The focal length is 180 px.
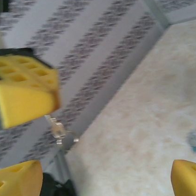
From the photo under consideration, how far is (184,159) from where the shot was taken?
352mm

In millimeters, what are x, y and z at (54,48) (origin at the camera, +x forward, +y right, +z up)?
(713, -168, 191)

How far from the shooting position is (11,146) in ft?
2.378

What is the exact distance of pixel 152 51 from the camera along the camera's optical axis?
29.54 inches

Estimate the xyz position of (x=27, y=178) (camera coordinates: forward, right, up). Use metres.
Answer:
(0.078, -0.030, -0.034)

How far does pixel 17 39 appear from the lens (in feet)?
2.186

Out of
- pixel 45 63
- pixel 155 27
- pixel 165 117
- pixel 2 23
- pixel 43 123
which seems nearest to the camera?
pixel 45 63

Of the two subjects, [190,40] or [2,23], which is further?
[2,23]

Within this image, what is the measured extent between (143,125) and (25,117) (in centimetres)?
42.4

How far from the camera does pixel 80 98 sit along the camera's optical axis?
786 millimetres

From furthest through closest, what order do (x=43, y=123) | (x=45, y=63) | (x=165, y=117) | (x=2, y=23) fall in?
(x=43, y=123), (x=2, y=23), (x=165, y=117), (x=45, y=63)

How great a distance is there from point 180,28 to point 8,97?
0.749m

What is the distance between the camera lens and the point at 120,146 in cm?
52.1

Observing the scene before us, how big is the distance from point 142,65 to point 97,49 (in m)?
0.201

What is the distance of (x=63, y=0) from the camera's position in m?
0.693

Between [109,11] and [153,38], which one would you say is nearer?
[109,11]

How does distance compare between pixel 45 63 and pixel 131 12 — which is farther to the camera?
pixel 131 12

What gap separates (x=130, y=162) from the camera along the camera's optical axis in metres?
0.452

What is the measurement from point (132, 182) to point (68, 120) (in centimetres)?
43.9

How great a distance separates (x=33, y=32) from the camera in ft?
2.232

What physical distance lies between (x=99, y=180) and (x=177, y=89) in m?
0.328

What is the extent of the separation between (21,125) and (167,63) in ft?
1.945

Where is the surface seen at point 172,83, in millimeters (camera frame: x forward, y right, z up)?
(526, 218, 41)
